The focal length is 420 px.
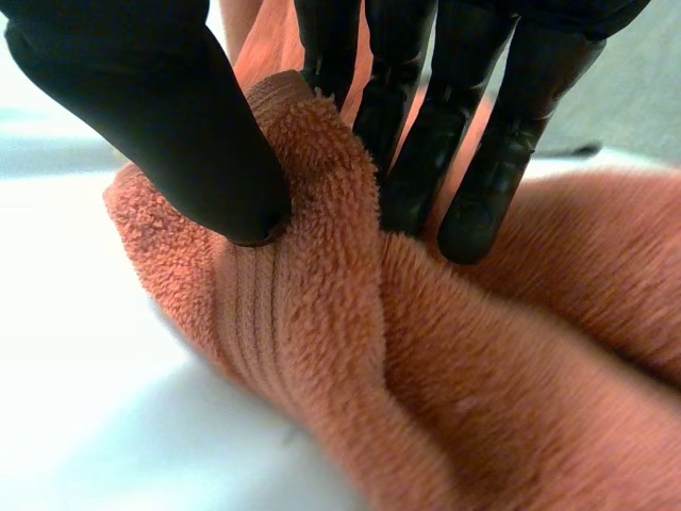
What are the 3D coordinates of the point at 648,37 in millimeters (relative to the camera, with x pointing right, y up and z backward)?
(421, 290, -562)

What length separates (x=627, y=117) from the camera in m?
0.60

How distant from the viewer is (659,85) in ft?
1.85

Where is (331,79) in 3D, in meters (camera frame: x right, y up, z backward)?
(-0.002, 0.056, -0.137)

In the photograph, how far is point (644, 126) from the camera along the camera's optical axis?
0.58 metres

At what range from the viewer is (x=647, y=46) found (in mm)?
565

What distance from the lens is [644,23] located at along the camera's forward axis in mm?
562

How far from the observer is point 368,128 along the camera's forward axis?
5.16 inches

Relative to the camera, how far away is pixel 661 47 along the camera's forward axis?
554 mm

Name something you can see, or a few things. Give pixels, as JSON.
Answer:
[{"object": "towel", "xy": [352, 352]}]

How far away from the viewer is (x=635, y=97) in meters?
0.58
